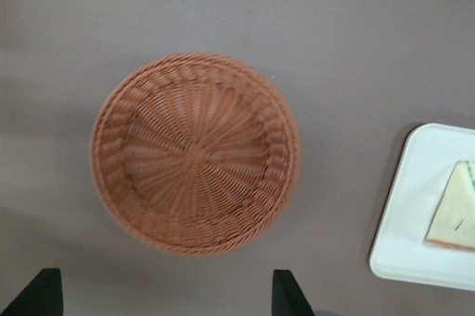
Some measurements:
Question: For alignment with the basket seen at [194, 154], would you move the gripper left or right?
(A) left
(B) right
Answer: B

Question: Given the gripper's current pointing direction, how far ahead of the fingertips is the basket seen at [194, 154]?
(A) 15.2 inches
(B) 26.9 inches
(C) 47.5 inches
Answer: A

